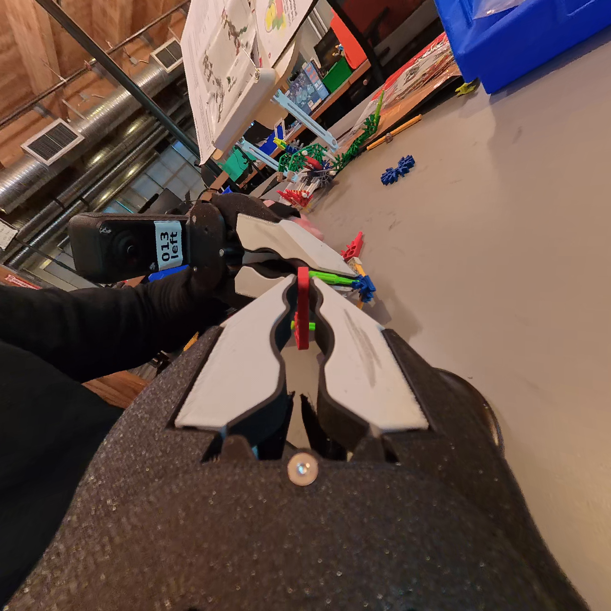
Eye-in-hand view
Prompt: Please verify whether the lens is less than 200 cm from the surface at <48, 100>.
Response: No.

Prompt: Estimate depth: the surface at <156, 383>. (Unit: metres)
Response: Around 0.074 m.

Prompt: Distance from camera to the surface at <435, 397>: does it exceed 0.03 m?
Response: Yes.

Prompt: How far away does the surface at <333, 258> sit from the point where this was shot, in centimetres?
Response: Around 16.6 cm.

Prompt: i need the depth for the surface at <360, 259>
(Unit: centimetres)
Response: Around 23.7 cm.

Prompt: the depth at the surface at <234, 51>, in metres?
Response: Around 0.431 m.

